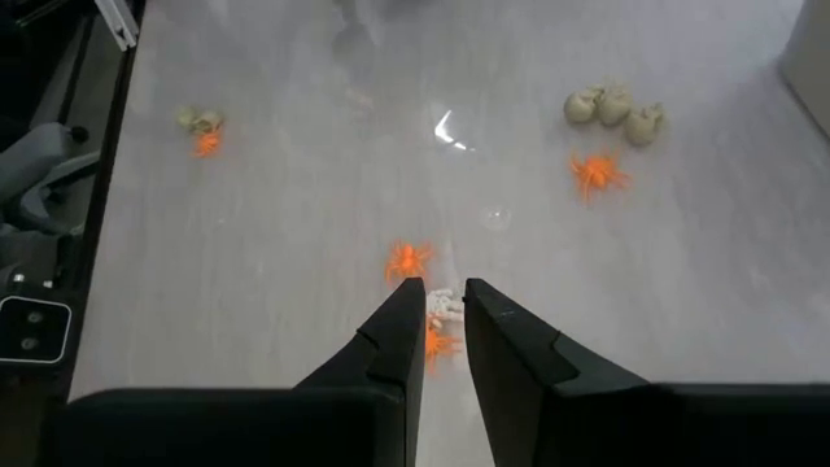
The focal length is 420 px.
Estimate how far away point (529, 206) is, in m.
0.229
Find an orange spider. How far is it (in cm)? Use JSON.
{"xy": [598, 173], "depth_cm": 22.1}
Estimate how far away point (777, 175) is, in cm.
19.3
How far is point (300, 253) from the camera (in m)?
0.270
